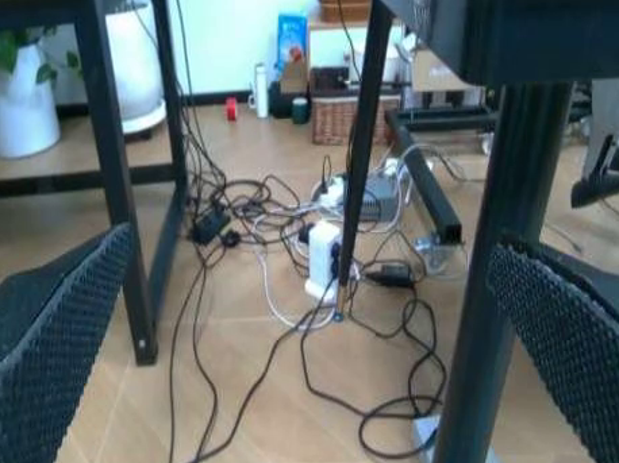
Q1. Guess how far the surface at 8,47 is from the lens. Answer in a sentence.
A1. Measured from the camera, the surface at 8,47 is 1.89 m away.

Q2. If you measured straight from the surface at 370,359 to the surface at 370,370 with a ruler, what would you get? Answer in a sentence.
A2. The direct distance between the surface at 370,359 and the surface at 370,370 works out to 0.03 m.

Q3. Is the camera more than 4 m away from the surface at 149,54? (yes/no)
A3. No.

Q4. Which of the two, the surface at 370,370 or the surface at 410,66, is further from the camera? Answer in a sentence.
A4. Of the two, the surface at 370,370 and the surface at 410,66, the farther is the surface at 410,66.

